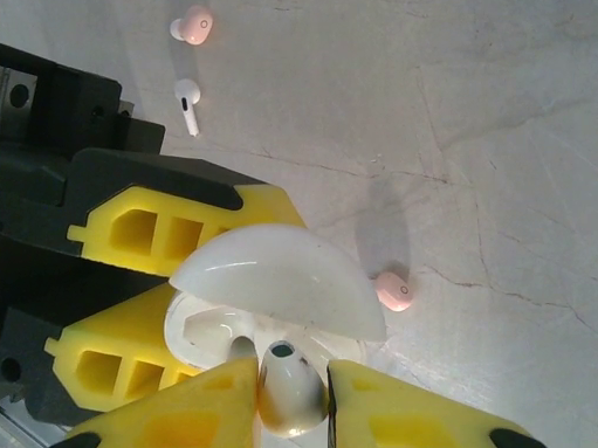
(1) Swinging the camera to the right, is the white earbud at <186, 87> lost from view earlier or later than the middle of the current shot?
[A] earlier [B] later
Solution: [A] earlier
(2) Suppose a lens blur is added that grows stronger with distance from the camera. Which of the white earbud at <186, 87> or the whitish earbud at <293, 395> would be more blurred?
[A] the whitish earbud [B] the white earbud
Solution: [B] the white earbud
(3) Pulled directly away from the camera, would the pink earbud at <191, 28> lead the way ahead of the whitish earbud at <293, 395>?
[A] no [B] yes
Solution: [B] yes
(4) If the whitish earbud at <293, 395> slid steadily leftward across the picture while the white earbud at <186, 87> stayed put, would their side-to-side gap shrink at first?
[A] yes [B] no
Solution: [A] yes
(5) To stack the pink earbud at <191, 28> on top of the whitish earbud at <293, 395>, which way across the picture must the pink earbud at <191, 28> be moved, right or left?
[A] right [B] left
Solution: [A] right
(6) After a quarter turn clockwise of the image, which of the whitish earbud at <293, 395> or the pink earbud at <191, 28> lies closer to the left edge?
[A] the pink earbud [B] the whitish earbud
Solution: [B] the whitish earbud
